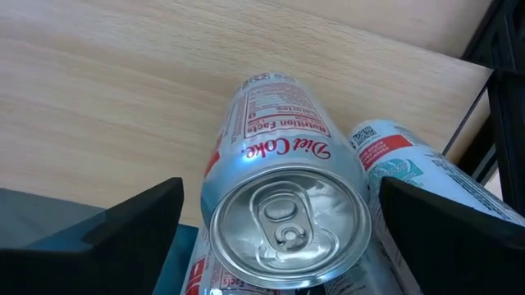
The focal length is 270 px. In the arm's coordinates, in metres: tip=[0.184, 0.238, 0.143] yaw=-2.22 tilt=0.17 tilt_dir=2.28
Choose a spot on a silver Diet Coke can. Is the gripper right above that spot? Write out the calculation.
Silver Diet Coke can: pixel (287, 206)
Spot straight below the gripper: (285, 192)
Gap right in the image ≈ -0.001 m
Gap up in the image ≈ 0.009 m, ignoring height (the point only appears below the landing spot because of the viewpoint)
Image right, in the arm's axes = (cos(yaw), sin(yaw)) = (cos(-2.22), sin(-2.22)) = (-0.605, -0.797)
Image up, in the arm's axes = (-sin(yaw), cos(yaw)) = (0.797, -0.605)
Move = gap right × image right + gap up × image up = -0.001 × (-0.605, -0.797) + 0.009 × (0.797, -0.605) = (0.008, -0.005) m
Goal = tip + move = (0.184, 0.238) + (0.008, -0.005) = (0.192, 0.233) m
Distance to move = √(0.008² + (-0.005)²) = 0.009 m
Lined up (within 0.02 m)? 0.009 < 0.02, so yes
